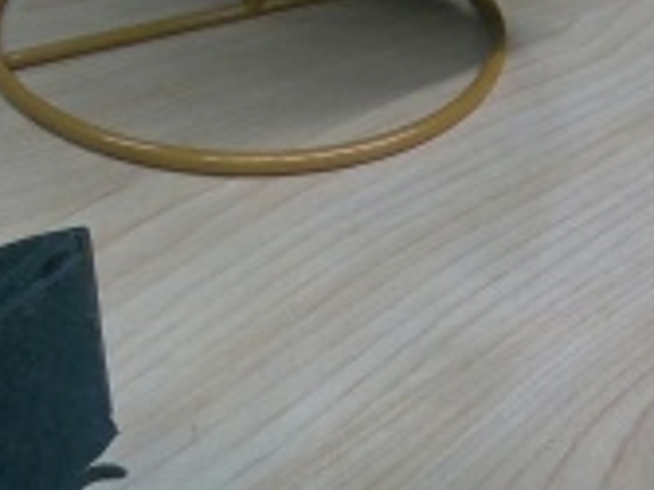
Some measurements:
The depth of pixel (440, 241) is 8 inches.
The depth of pixel (452, 147) is 9 inches.
The depth of pixel (601, 92) is 10 inches.
